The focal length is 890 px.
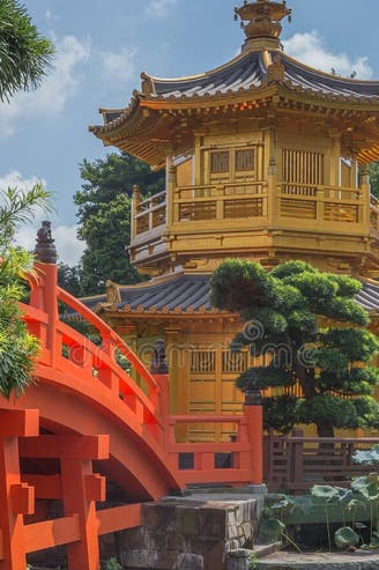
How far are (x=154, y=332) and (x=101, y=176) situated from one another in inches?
802

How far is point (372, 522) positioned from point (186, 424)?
4657 millimetres

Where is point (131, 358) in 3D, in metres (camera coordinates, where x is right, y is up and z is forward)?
(-0.76, -0.96, 11.46)

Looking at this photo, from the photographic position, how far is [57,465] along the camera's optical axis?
42.3 feet

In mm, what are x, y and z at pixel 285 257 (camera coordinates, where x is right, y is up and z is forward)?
(1768, 504, 16317)

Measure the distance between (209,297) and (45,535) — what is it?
5.27 metres

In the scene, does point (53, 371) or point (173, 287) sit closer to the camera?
point (53, 371)

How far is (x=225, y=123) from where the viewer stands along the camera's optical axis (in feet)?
55.6

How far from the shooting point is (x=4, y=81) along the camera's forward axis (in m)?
6.65

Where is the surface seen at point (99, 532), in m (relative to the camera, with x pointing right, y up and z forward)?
(-1.16, -3.19, 11.28)

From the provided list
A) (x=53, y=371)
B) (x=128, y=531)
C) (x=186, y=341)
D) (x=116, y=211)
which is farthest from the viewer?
(x=116, y=211)

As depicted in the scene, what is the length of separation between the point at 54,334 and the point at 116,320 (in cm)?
671

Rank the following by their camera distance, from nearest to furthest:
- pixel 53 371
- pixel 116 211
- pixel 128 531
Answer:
pixel 53 371 → pixel 128 531 → pixel 116 211

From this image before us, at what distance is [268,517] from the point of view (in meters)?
12.3

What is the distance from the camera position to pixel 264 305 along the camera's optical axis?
13263 millimetres

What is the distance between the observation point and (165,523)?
39.2 ft

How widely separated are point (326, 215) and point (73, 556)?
8.34 m

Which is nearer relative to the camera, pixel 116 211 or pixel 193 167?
pixel 193 167

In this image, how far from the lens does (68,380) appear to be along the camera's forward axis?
9.90 m

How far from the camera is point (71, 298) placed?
10.1 metres

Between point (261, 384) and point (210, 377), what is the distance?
3178 millimetres

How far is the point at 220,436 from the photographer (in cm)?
1633
